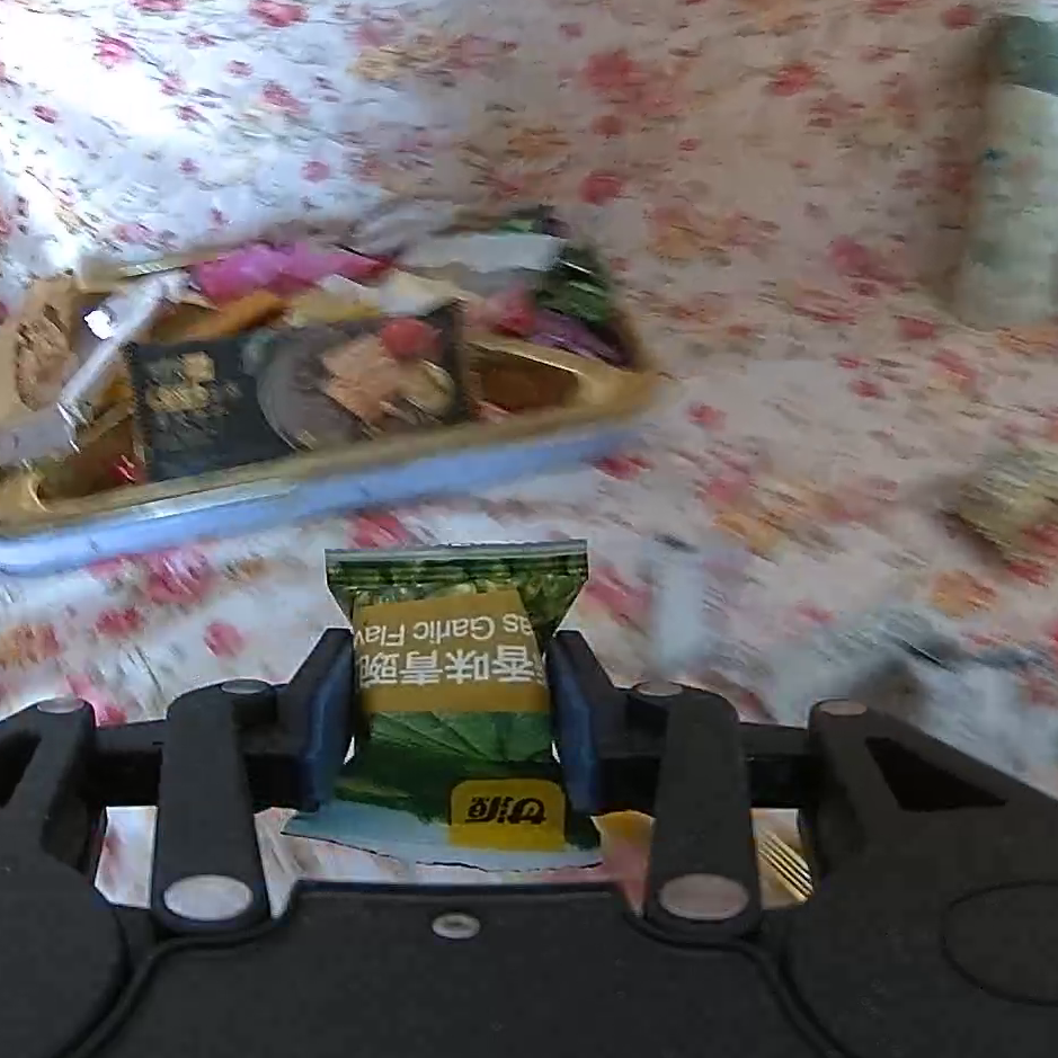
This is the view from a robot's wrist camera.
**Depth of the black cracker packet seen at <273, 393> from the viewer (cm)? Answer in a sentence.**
Seen from the camera, the black cracker packet seen at <273, 393> lies at a depth of 31.6 centimetres.

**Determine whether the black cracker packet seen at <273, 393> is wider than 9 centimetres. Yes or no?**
no

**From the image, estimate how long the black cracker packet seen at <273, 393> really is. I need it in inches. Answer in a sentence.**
The span of the black cracker packet seen at <273, 393> along its longest direction is 5.3 inches.

